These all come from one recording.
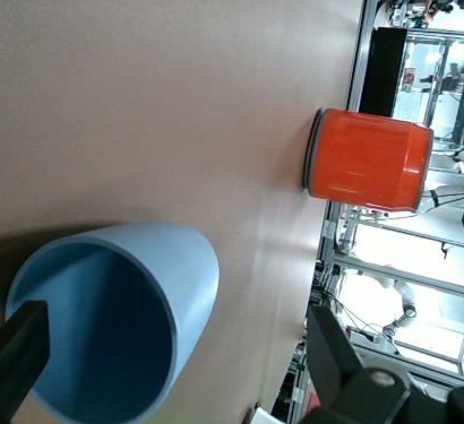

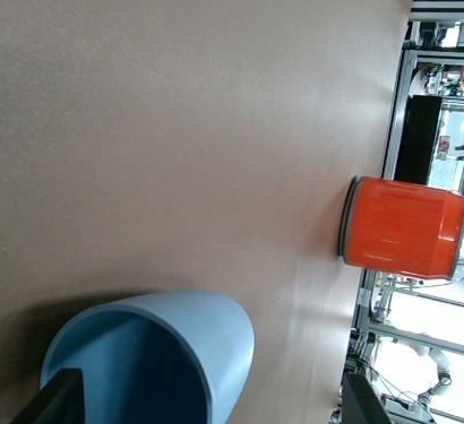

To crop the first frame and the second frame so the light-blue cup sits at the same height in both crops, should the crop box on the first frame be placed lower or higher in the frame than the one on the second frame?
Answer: Higher
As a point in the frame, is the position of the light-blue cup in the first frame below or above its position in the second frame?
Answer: Above
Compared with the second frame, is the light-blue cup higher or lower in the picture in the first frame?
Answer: Higher
